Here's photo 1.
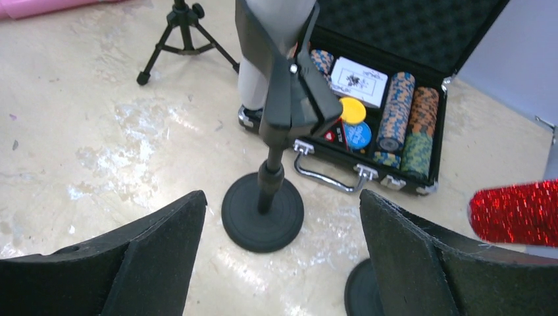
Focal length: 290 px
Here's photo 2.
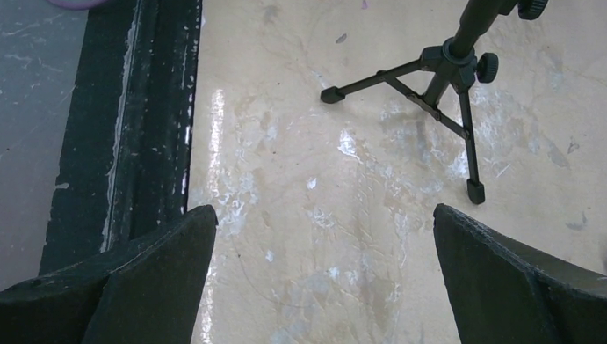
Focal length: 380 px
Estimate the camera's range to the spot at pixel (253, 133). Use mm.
Approximately 351mm.
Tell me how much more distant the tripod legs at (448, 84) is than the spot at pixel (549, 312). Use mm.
220mm more distance.
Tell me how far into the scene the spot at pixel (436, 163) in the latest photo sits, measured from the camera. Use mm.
Somewhere near 332mm.
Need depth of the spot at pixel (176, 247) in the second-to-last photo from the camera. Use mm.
About 108mm.
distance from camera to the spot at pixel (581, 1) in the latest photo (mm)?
The depth is 372mm.
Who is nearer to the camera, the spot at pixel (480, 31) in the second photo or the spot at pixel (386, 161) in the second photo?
The spot at pixel (480, 31) in the second photo is in front.
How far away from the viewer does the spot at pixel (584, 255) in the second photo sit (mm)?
Roughly 303mm from the viewpoint.
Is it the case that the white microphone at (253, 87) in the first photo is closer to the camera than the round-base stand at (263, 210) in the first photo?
Yes
